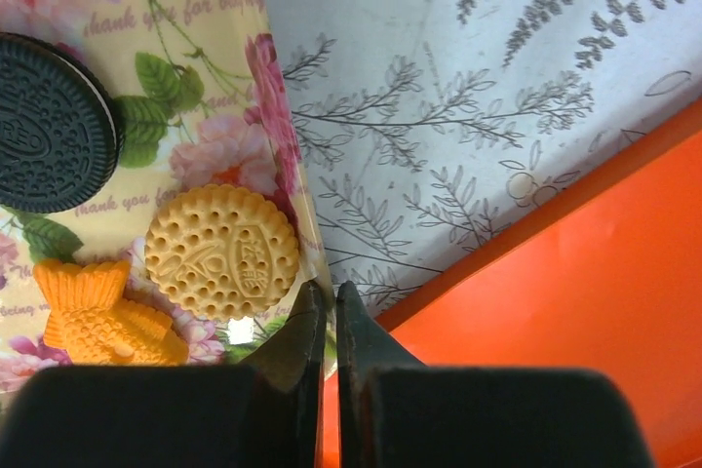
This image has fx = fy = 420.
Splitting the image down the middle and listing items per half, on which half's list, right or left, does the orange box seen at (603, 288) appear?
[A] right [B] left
[A]
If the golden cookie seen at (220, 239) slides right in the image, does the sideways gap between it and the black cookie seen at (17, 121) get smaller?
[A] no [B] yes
[A]
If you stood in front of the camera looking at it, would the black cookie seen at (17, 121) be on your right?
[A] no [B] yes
[B]
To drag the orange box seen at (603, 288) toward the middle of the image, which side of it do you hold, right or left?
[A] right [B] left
[B]
